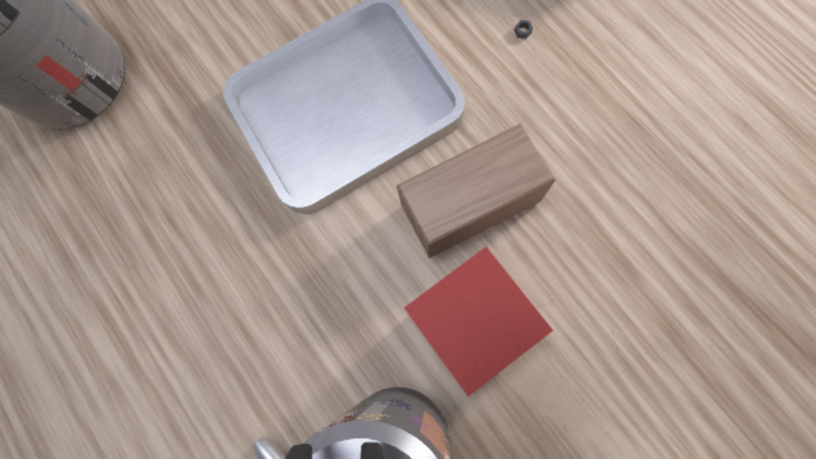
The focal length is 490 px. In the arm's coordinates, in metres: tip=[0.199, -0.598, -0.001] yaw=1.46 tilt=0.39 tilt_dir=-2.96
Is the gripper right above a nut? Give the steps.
Nut: at (525, 26)
Where the gripper would land: (347, 440)
Gap right in the image ≈ 0.085 m
Gap up in the image ≈ 0.218 m
Image right, in the arm's axes = (cos(yaw), sin(yaw)) = (cos(1.46), sin(1.46)) = (0.111, 0.994)
Image up, in the arm's axes = (-sin(yaw), cos(yaw)) = (-0.994, 0.111)
Move = gap right × image right + gap up × image up = 0.085 × (0.111, 0.994) + 0.218 × (-0.994, 0.111) = (-0.207, 0.109) m
Goal = tip + move = (0.199, -0.598) + (-0.207, 0.109) = (-0.008, -0.489) m
Distance to move = √((-0.207)² + 0.109²) = 0.234 m
Lined up (within 0.02 m)? 0.234 ≥ 0.02, so no
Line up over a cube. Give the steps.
Cube: at (477, 320)
Where the gripper would land: (347, 440)
Gap right in the image ≈ 0.043 m
Gap up in the image ≈ 0.036 m
Image right, in the arm's axes = (cos(yaw), sin(yaw)) = (cos(1.46), sin(1.46)) = (0.111, 0.994)
Image up, in the arm's axes = (-sin(yaw), cos(yaw)) = (-0.994, 0.111)
Move = gap right × image right + gap up × image up = 0.043 × (0.111, 0.994) + 0.036 × (-0.994, 0.111) = (-0.031, 0.047) m
Goal = tip + move = (0.199, -0.598) + (-0.031, 0.047) = (0.168, -0.551) m
Distance to move = √((-0.031)² + 0.047²) = 0.056 m
Lined up already (within 0.02 m)? 0.056 ≥ 0.02, so no
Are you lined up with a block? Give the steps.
Block: at (474, 190)
Where the gripper would land: (347, 440)
Gap right in the image ≈ 0.046 m
Gap up in the image ≈ 0.100 m
Image right, in the arm's axes = (cos(yaw), sin(yaw)) = (cos(1.46), sin(1.46)) = (0.111, 0.994)
Image up, in the arm's axes = (-sin(yaw), cos(yaw)) = (-0.994, 0.111)
Move = gap right × image right + gap up × image up = 0.046 × (0.111, 0.994) + 0.100 × (-0.994, 0.111) = (-0.094, 0.057) m
Goal = tip + move = (0.199, -0.598) + (-0.094, 0.057) = (0.105, -0.541) m
Distance to move = √((-0.094)² + 0.057²) = 0.110 m
Lined up (within 0.02 m)? 0.110 ≥ 0.02, so no
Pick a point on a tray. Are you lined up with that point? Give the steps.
Tray: at (343, 103)
Where the gripper would land: (347, 440)
Gap right in the image ≈ -0.028 m
Gap up in the image ≈ 0.170 m
Image right, in the arm's axes = (cos(yaw), sin(yaw)) = (cos(1.46), sin(1.46)) = (0.111, 0.994)
Image up, in the arm's axes = (-sin(yaw), cos(yaw)) = (-0.994, 0.111)
Move = gap right × image right + gap up × image up = -0.028 × (0.111, 0.994) + 0.170 × (-0.994, 0.111) = (-0.172, -0.009) m
Goal = tip + move = (0.199, -0.598) + (-0.172, -0.009) = (0.027, -0.607) m
Distance to move = √((-0.172)² + (-0.009)²) = 0.172 m
Lined up (within 0.02 m)? 0.172 ≥ 0.02, so no
